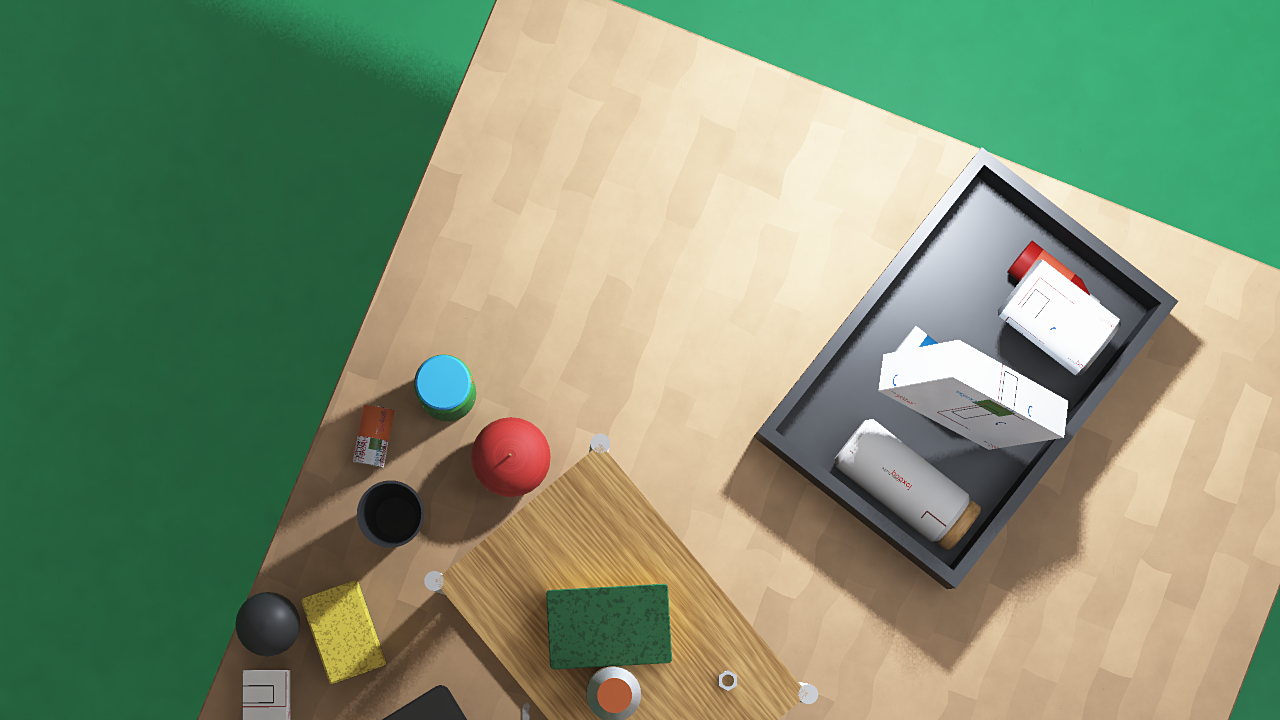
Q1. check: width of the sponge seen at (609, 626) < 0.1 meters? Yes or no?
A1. Yes

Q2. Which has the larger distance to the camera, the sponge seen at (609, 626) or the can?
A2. The can

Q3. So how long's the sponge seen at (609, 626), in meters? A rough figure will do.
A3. 0.1 meters

